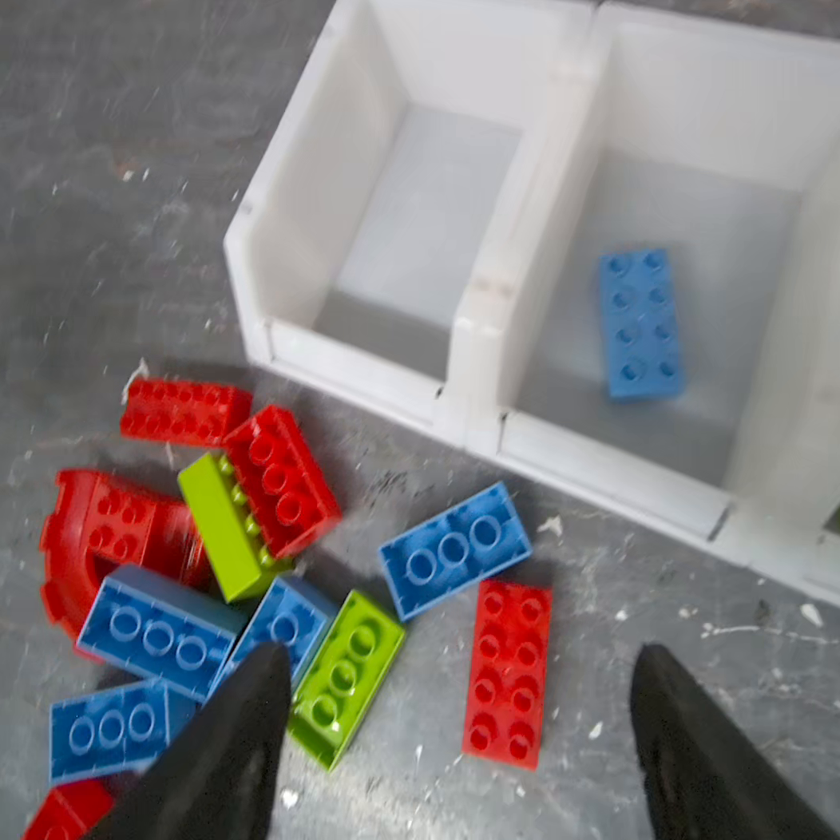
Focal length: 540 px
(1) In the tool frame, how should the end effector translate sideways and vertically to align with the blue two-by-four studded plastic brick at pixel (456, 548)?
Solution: Shift 0.1 centimetres left and 9.4 centimetres down.
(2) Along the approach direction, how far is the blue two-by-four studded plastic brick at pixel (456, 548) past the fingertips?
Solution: 12.1 centimetres from the fingertips.
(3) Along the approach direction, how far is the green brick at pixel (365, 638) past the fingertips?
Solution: 10.8 centimetres from the fingertips.
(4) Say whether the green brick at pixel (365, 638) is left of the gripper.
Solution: yes
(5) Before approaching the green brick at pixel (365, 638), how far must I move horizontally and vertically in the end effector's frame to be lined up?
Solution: Shift 4.3 centimetres left and 13.3 centimetres down.
